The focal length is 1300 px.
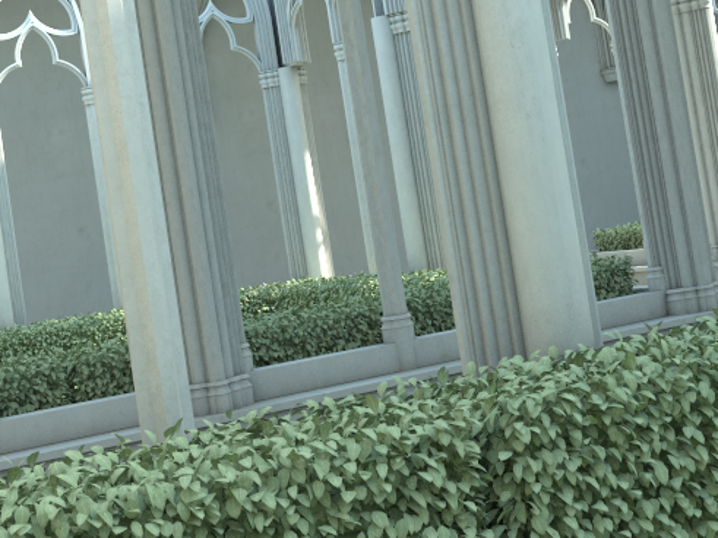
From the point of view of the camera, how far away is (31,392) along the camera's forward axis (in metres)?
9.65

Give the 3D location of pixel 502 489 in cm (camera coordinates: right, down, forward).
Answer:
(48, 73, 442)

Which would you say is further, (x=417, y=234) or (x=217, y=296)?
(x=417, y=234)

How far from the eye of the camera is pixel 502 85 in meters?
5.35

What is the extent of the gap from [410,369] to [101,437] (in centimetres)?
258

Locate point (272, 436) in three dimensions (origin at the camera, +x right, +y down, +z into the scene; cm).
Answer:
(-29, 56, 446)

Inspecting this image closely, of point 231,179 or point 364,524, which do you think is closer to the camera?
point 364,524

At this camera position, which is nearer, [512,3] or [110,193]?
[110,193]

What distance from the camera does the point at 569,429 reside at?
4.50 meters

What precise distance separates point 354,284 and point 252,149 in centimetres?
868

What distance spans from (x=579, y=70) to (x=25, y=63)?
37.3 ft

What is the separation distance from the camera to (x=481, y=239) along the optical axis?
5494mm

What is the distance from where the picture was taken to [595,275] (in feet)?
38.9

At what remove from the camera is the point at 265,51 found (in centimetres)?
1918

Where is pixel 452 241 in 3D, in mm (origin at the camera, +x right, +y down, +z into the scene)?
(398, -117, 5515)

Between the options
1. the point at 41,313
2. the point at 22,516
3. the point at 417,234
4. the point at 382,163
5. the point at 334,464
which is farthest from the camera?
the point at 41,313

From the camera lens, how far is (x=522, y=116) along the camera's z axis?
533 cm

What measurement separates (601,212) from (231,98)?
830 centimetres

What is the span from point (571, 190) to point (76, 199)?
17.5 meters

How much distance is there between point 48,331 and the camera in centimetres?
1667

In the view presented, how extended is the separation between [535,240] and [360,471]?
1.64 meters

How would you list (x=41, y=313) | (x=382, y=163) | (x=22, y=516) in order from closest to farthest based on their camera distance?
(x=22, y=516) → (x=382, y=163) → (x=41, y=313)

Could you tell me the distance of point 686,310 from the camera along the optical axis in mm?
11573
